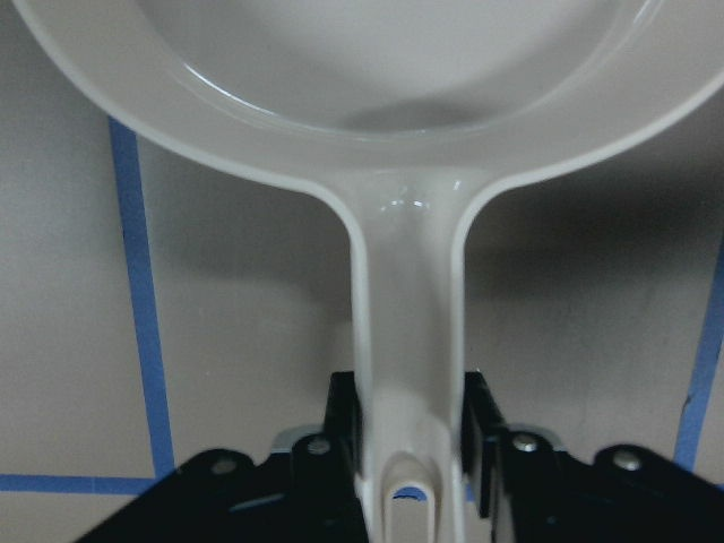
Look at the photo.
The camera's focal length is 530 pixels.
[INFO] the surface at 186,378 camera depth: 8.9 inches.
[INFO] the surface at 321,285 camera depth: 8.5 inches.
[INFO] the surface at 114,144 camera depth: 7.8 inches.
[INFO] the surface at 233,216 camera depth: 8.1 inches.
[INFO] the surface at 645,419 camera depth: 9.1 inches.
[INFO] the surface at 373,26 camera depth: 7.1 inches.
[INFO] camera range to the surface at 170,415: 9.1 inches.
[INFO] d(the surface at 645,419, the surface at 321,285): 6.0 inches.
